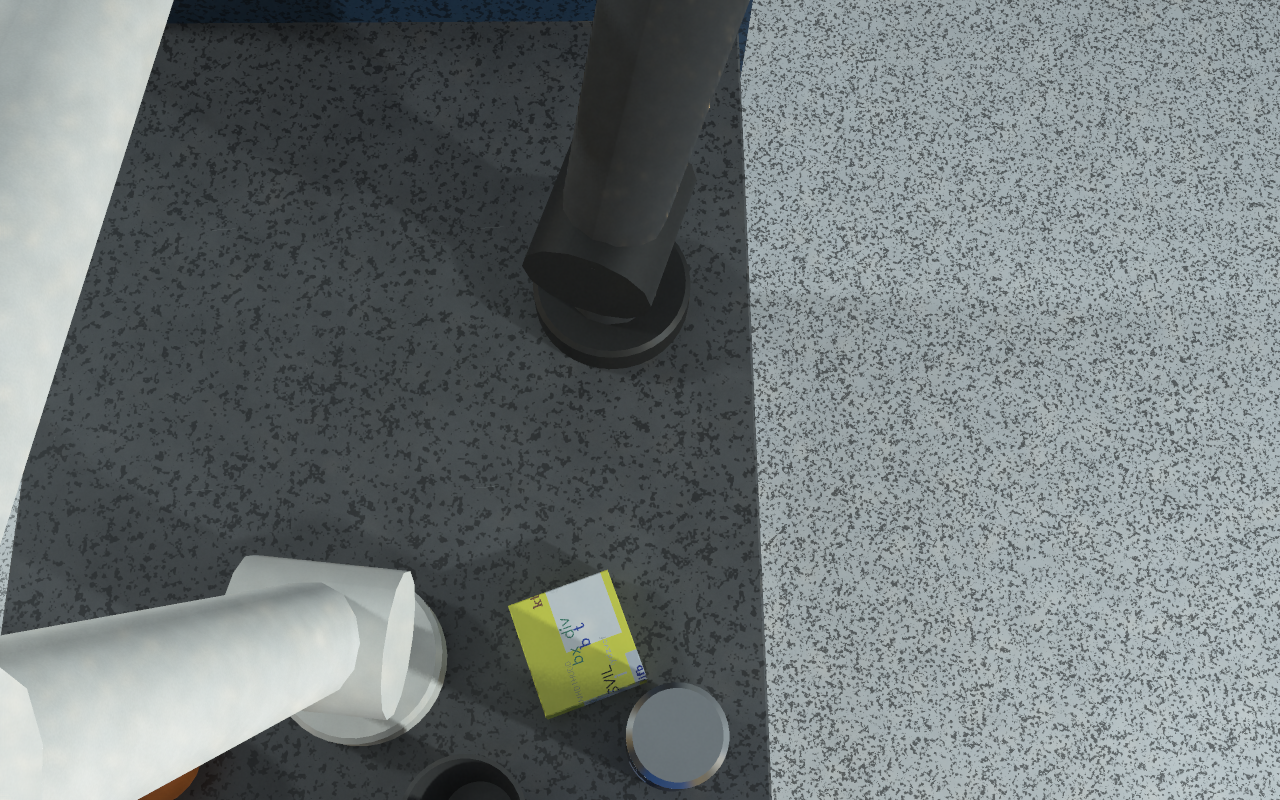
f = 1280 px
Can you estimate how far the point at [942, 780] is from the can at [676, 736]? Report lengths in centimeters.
Around 85.3 centimeters.
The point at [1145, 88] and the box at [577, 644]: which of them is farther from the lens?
The point at [1145, 88].
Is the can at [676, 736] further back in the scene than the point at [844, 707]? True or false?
False.
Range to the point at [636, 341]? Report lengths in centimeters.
Around 98.1 centimeters.
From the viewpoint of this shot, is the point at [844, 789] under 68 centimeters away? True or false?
False.
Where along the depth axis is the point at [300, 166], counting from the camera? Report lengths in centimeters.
Around 106.2 centimeters.
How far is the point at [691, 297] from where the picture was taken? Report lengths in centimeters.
Around 103.0 centimeters.
